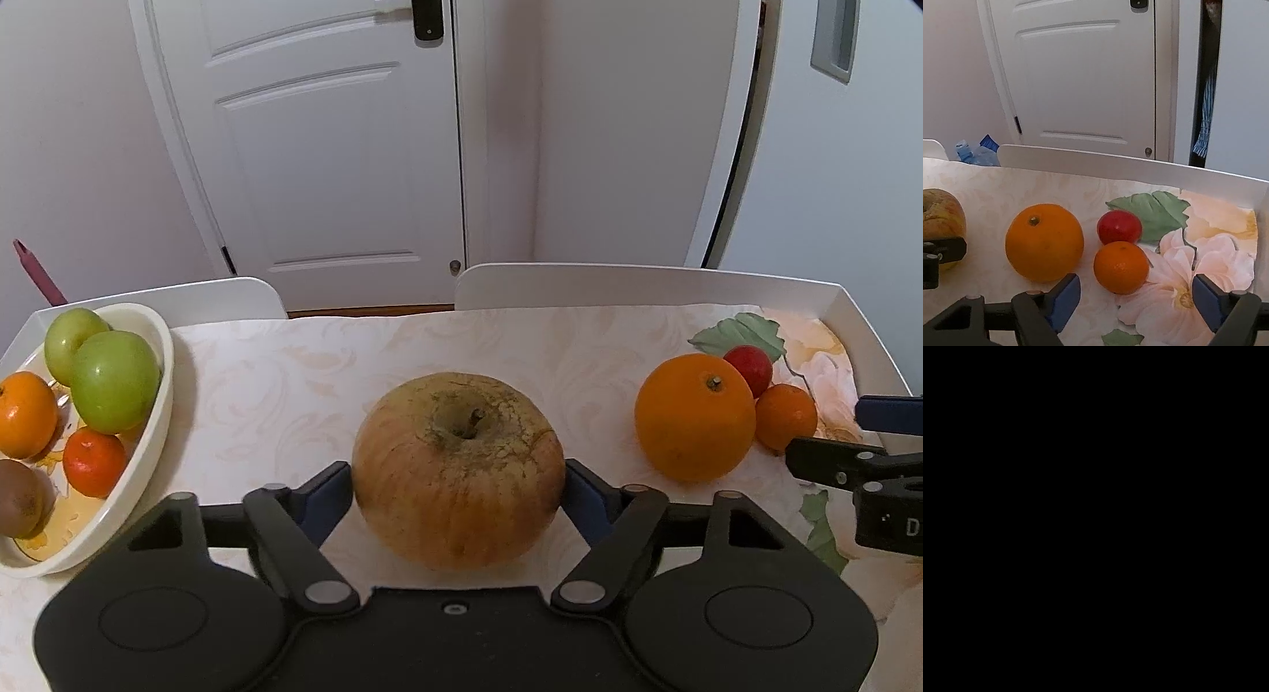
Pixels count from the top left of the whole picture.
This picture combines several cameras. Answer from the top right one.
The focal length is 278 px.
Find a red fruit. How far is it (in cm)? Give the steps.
Pixel: (1119, 226)
Edge pixels: (1096, 227), (1141, 226)
Size in the image = sqrt((1141 - 1096)**2 + (227 - 226)**2) = 45 px
Actual size ~ 3.4 cm
Depth = focal length * actual size / size in the image = 278 * 3.4 / 45 = 21.0 cm
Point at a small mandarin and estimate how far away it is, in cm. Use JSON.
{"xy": [1122, 266], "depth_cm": 17.6}
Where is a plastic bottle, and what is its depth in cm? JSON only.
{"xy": [974, 153], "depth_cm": 92.2}
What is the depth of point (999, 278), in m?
0.20
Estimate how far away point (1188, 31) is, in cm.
20.3
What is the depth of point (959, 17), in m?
0.80
